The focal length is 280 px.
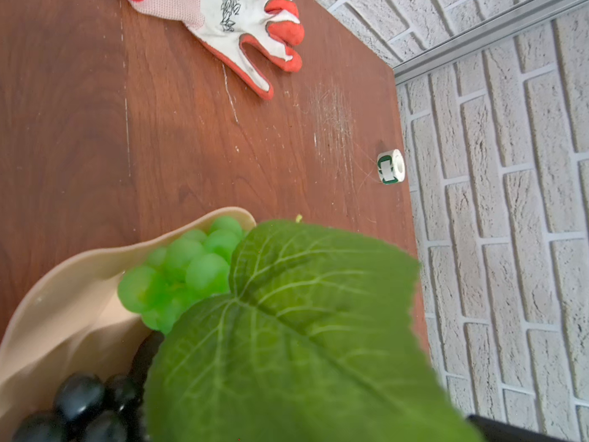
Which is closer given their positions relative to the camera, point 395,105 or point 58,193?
point 58,193

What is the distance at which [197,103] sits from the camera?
0.23 meters

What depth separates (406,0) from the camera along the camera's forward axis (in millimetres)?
492

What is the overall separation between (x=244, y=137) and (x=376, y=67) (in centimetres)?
41.4

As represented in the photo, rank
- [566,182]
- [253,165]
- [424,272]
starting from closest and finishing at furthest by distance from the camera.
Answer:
[253,165] → [566,182] → [424,272]

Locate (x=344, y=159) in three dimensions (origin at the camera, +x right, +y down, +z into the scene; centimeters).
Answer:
(6.9, -8.3, 42.9)

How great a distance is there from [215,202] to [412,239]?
481 millimetres

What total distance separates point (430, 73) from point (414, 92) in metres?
0.04

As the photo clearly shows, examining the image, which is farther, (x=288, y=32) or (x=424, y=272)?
(x=424, y=272)

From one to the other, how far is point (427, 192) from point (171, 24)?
2.010 feet

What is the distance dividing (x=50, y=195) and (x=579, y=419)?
81.2 centimetres

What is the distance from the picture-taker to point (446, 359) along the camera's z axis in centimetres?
68.0

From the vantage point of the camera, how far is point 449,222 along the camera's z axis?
0.66 meters

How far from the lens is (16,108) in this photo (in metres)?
0.14

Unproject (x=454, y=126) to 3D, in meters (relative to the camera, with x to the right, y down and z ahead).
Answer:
(0.325, -0.185, 0.648)

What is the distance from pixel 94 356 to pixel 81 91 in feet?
0.50

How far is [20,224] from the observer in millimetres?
134

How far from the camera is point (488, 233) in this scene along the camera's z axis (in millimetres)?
624

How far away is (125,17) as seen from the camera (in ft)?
0.63

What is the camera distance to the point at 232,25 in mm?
266

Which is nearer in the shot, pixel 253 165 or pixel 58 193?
pixel 58 193

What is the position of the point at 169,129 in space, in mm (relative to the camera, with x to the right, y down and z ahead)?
(-100, -68, 212)

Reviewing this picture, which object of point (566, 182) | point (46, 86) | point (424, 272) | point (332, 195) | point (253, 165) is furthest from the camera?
point (424, 272)
